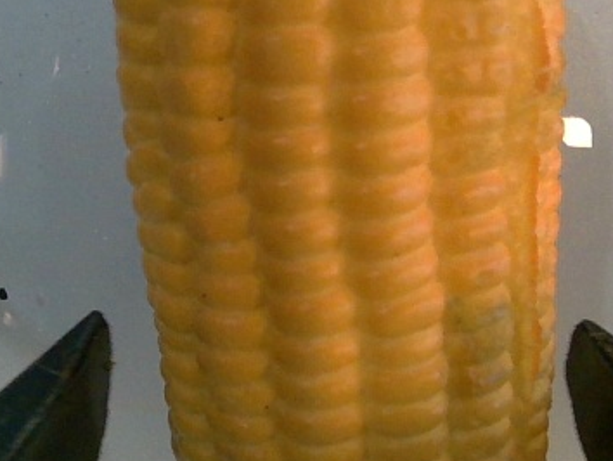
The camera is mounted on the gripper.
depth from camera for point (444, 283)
approximately 7.0 centimeters
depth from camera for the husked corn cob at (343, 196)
approximately 6.6 centimeters
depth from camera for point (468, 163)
approximately 6.7 centimeters
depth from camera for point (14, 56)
approximately 11.5 centimeters
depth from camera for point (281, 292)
approximately 6.9 centimeters
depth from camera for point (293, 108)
approximately 6.4 centimeters
